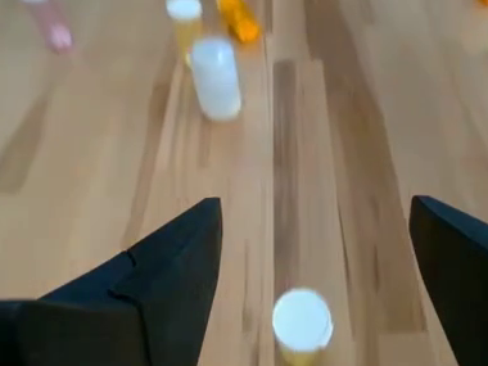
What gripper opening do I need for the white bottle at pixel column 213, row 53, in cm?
3.2 cm
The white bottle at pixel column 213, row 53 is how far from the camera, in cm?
29.1 cm
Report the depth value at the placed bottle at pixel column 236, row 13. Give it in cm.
39.6 cm
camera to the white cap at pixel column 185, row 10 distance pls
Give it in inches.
12.8 in
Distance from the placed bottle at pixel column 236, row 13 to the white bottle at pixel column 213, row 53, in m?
0.121 m
